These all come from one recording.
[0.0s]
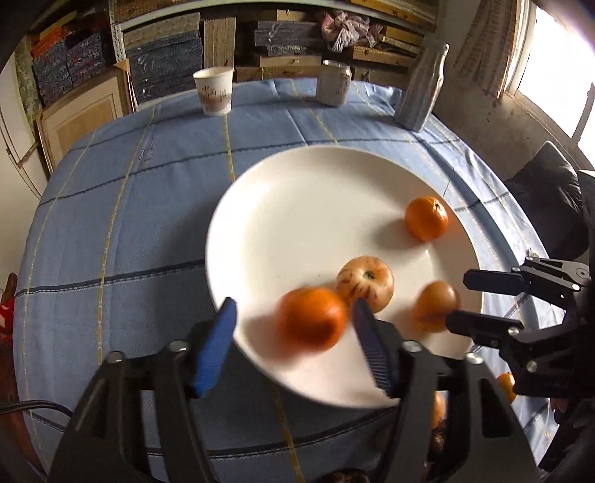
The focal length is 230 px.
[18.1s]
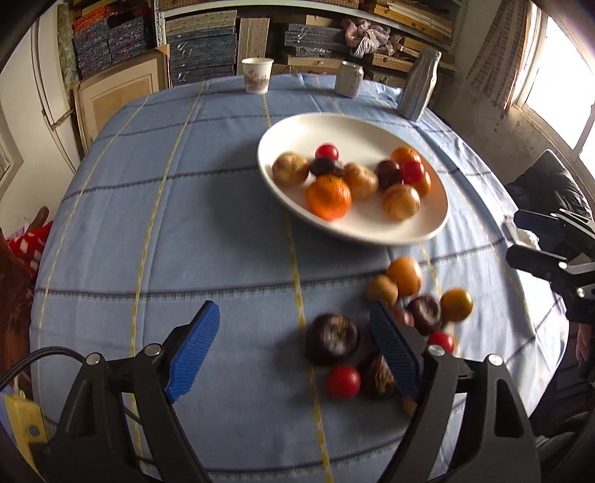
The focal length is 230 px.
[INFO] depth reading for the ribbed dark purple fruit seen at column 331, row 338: 6.4 in.
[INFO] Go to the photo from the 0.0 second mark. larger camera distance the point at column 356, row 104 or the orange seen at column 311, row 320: The point at column 356, row 104.
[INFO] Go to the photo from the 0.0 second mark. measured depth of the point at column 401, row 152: 12.8 in.
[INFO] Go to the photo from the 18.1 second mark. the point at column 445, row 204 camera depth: 9.6 in.
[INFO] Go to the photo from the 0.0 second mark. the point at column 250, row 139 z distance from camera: 12.0 in.
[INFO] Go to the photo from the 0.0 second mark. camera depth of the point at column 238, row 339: 5.0 in.
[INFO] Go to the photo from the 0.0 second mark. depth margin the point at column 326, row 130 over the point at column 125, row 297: 6.6 in.
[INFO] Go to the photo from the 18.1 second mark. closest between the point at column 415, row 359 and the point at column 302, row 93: The point at column 415, row 359.
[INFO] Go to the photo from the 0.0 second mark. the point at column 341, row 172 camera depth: 9.8 in.
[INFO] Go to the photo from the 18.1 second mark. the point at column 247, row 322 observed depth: 7.2 in.
